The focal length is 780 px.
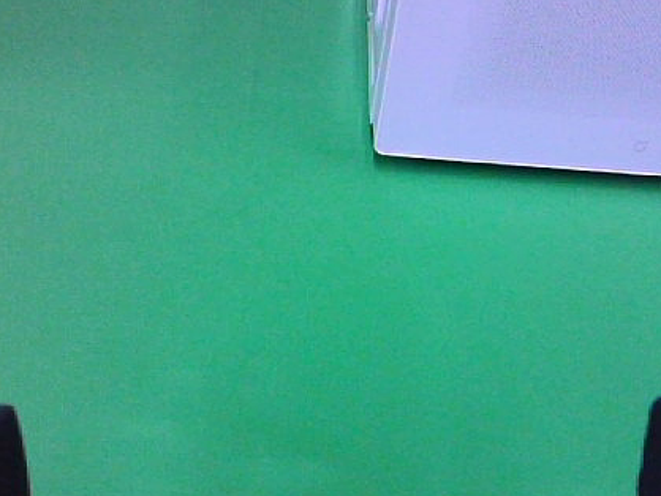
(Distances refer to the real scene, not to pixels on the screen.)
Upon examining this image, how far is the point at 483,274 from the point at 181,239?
7.32 inches

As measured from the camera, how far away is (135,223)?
48.6 cm

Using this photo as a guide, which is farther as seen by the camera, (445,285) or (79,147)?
(79,147)

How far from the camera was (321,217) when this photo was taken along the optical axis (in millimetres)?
498

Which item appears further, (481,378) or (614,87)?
(614,87)

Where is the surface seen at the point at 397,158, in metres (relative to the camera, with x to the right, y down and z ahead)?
(0.047, -0.062, 0.540)

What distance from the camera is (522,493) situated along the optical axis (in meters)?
0.380

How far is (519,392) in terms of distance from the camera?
16.51 inches

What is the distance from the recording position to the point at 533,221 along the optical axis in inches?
19.97

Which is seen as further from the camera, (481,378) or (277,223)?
(277,223)

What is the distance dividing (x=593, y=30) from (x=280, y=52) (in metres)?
0.251

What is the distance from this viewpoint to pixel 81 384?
40.7 cm

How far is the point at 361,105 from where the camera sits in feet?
1.899

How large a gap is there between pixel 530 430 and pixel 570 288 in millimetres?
105

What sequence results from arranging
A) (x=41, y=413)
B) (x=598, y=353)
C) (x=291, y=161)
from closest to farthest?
(x=41, y=413)
(x=598, y=353)
(x=291, y=161)

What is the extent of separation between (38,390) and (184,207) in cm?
14.8

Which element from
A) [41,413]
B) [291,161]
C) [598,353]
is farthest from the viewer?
[291,161]

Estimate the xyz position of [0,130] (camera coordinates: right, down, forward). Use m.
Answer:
(-0.223, -0.080, 0.536)

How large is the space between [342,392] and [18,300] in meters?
0.189

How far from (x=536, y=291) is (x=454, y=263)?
5.2cm

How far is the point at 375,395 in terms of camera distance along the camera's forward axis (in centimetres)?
41.3

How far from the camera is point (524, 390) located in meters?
0.420

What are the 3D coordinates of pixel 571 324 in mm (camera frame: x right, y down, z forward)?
(140, 45, 452)
